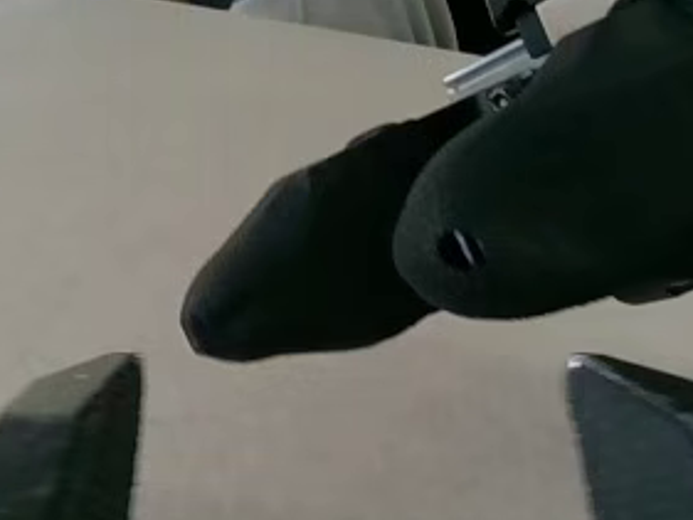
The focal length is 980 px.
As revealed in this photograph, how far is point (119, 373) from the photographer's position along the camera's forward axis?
0.104 m

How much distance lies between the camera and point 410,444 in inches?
10.18

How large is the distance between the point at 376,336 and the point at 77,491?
9.1 cm

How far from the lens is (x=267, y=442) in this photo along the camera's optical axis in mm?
249

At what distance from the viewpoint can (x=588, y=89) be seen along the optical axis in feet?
0.380

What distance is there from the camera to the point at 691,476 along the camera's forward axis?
0.259 feet

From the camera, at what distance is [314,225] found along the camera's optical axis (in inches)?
5.82

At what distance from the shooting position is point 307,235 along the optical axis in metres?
0.148

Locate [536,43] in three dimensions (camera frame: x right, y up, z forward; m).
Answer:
(0.030, 0.035, 0.165)

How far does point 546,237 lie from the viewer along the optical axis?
108 mm

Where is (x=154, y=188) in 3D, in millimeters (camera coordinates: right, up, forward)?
(-75, 28, 376)

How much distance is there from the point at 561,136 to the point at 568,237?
1.2 cm

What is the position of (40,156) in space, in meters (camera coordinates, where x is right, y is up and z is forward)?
(-0.124, 0.042, 0.388)

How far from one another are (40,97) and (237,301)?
333mm

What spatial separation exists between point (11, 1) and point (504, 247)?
54.8cm

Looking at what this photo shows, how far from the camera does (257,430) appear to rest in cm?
25.2
